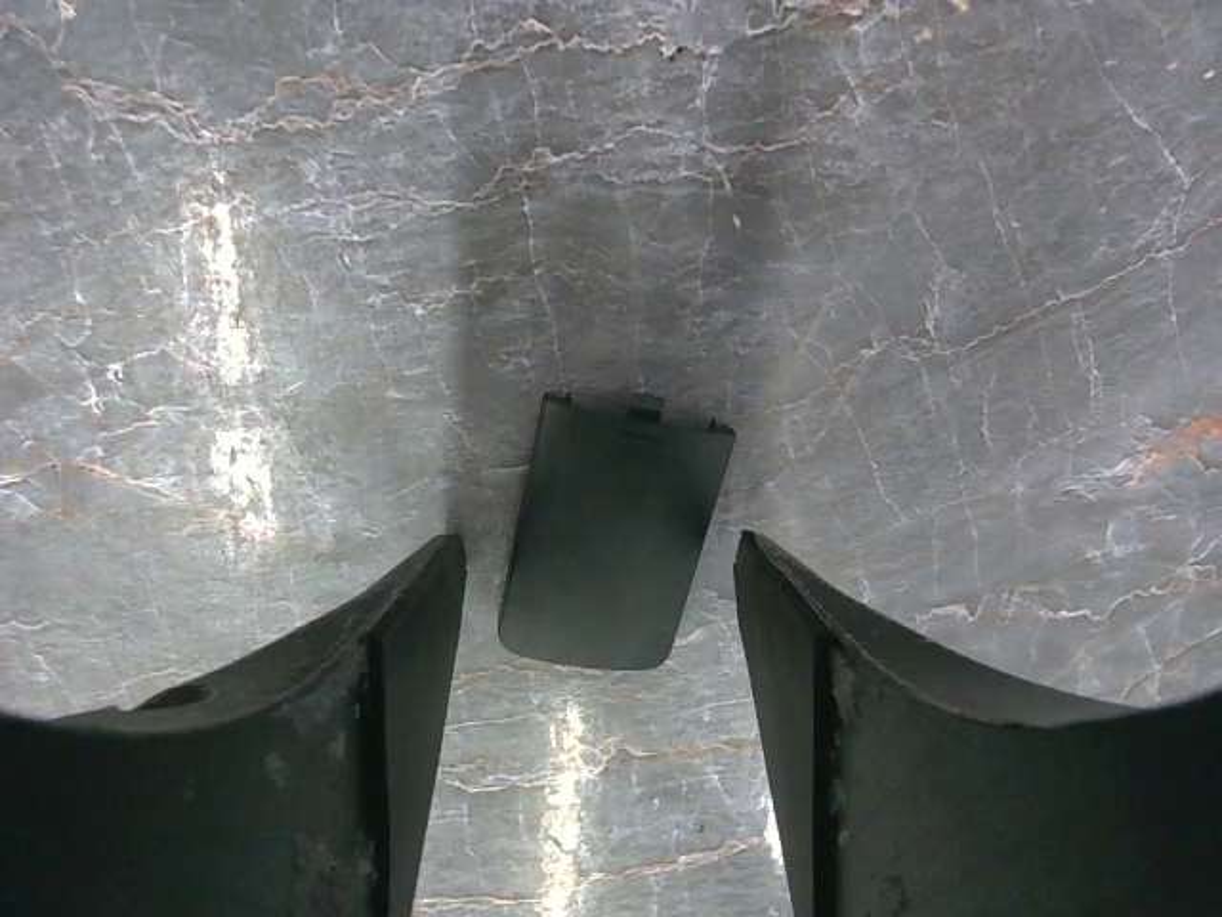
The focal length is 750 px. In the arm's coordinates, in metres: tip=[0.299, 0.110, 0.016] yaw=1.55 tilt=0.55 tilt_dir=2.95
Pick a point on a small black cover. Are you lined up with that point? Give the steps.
Small black cover: at (621, 486)
Going straight down, the gripper lands at: (595, 547)
Error right in the image ≈ 0.006 m
Error up in the image ≈ 0.013 m
Image right, in the arm's axes = (cos(yaw), sin(yaw)) = (cos(1.55), sin(1.55)) = (0.021, 1.000)
Image up, in the arm's axes = (-sin(yaw), cos(yaw)) = (-1.000, 0.021)
Move = error right · image right + error up · image up = 0.006 · (0.021, 1.000) + 0.013 · (-1.000, 0.021) = (-0.013, 0.006) m
Goal = tip + move = (0.299, 0.110) + (-0.013, 0.006) = (0.286, 0.116) m
Length of the move = √((-0.013)² + 0.006²) = 0.014 m
Lined up (within 0.02 m)? 0.014 < 0.02, so yes
